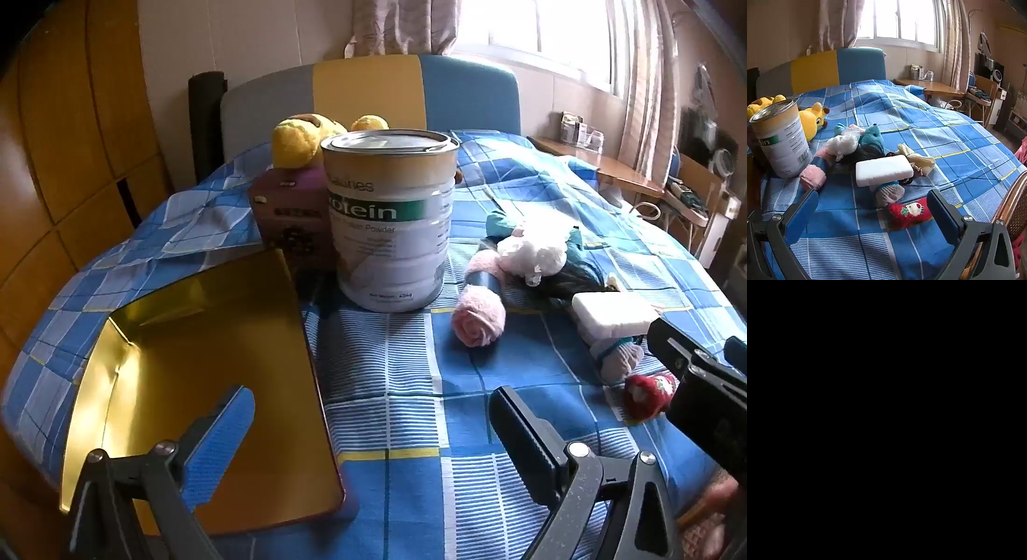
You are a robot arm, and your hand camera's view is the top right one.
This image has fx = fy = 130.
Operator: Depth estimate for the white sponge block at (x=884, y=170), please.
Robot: 0.219 metres
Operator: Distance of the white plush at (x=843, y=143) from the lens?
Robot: 0.266 metres
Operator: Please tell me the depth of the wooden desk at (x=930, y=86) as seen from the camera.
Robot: 1.092 metres
